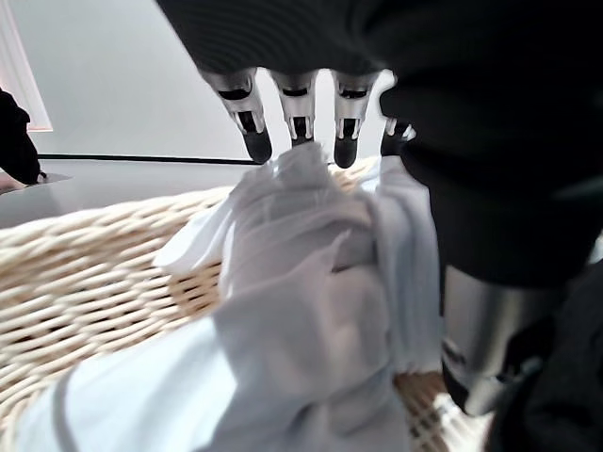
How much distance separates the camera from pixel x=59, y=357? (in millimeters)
Estimated at 162 millimeters.
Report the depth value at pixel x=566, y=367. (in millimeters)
Pixel x=566, y=367 sits about 81 millimeters away.
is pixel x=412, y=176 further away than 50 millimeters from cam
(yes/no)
yes
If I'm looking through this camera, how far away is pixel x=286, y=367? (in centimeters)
It's 9.1 centimeters away.
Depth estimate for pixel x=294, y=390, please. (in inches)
3.5 inches, roughly.
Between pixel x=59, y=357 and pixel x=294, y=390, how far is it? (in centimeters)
15.1 centimeters
